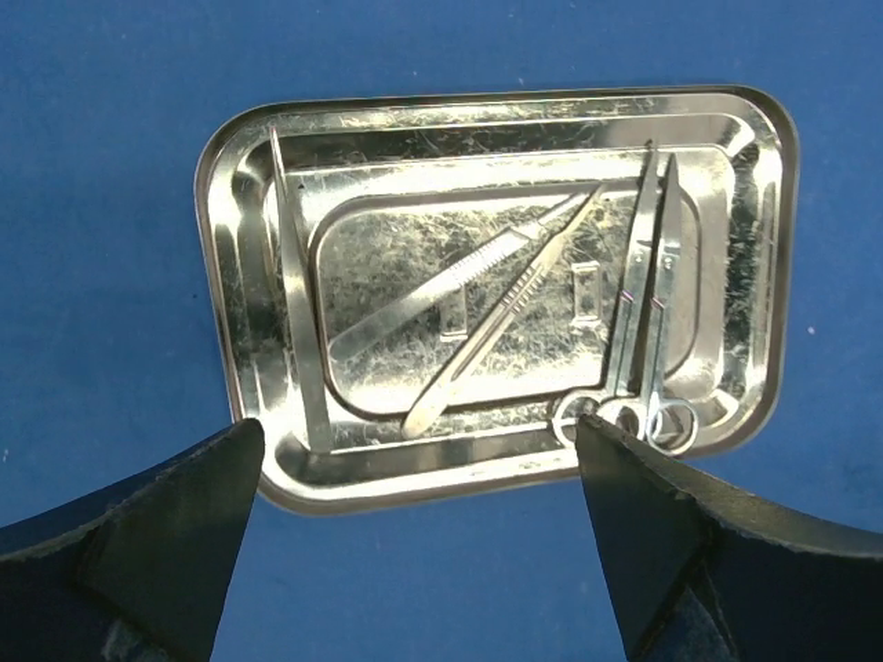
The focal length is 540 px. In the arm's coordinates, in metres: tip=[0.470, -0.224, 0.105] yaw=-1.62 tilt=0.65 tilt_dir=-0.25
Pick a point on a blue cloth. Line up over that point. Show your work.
Blue cloth: pixel (117, 90)
Spot straight below the gripper: (399, 354)
Offset right in the image ≈ -0.098 m
Offset up in the image ≈ 0.100 m
Image right, in the arm's axes = (cos(yaw), sin(yaw)) = (cos(-1.62), sin(-1.62)) = (-0.049, -0.999)
Image up, in the arm's axes = (-sin(yaw), cos(yaw)) = (0.999, -0.049)
Move = offset right · image right + offset up · image up = -0.098 · (-0.049, -0.999) + 0.100 · (0.999, -0.049) = (0.105, 0.093) m
New position = tip + move = (0.470, -0.224) + (0.105, 0.093) = (0.575, -0.131) m
Length of the move = √(0.105² + 0.093²) = 0.140 m
Lined up before the move (within 0.02 m)? 0.140 ≥ 0.02, so no
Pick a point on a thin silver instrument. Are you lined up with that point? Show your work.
Thin silver instrument: pixel (384, 320)
Spot straight below the gripper: (399, 354)
Offset right in the image ≈ -0.007 m
Offset up in the image ≈ 0.015 m
Image right, in the arm's axes = (cos(yaw), sin(yaw)) = (cos(-1.62), sin(-1.62)) = (-0.049, -0.999)
Image up, in the arm's axes = (-sin(yaw), cos(yaw)) = (0.999, -0.049)
Move = offset right · image right + offset up · image up = -0.007 · (-0.049, -0.999) + 0.015 · (0.999, -0.049) = (0.015, 0.006) m
New position = tip + move = (0.470, -0.224) + (0.015, 0.006) = (0.485, -0.218) m
Length of the move = √(0.015² + 0.006²) = 0.016 m
Lined up (within 0.02 m)? 0.016 < 0.02, so yes
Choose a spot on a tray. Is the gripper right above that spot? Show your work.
Tray: pixel (403, 185)
Spot straight below the gripper: (399, 354)
Offset right in the image ≈ 0.003 m
Offset up in the image ≈ 0.069 m
Image right, in the arm's axes = (cos(yaw), sin(yaw)) = (cos(-1.62), sin(-1.62)) = (-0.049, -0.999)
Image up, in the arm's axes = (-sin(yaw), cos(yaw)) = (0.999, -0.049)
Move = offset right · image right + offset up · image up = 0.003 · (-0.049, -0.999) + 0.069 · (0.999, -0.049) = (0.069, -0.006) m
New position = tip + move = (0.470, -0.224) + (0.069, -0.006) = (0.539, -0.230) m
Length of the move = √(0.069² + (-0.006)²) = 0.069 m
Lined up (within 0.02 m)? 0.069 ≥ 0.02, so no
